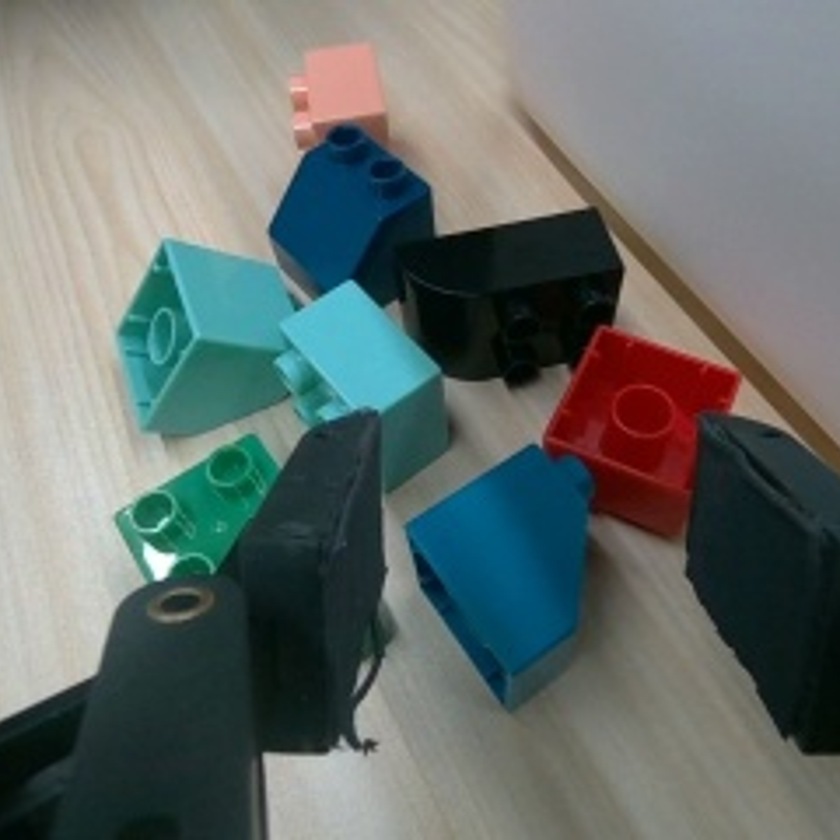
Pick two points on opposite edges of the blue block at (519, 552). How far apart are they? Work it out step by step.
Actual span ≈ 3.0 cm
Opposite edges: (471, 484), (573, 630)
Apparent span = √((573 − 471)² + (630 − 484)²) = 178 px
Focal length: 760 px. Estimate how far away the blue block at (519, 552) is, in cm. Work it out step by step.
Distance = focal length × actual span / apparent span = 760 × 3.0 / 178 = 12.8 cm
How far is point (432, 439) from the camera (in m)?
0.164
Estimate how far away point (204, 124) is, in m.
0.238
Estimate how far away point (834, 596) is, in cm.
6.9
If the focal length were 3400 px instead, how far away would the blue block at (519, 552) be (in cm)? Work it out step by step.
Distance = focal length × actual span / apparent span = 3400 × 3.0 / 178 = 57.3 cm
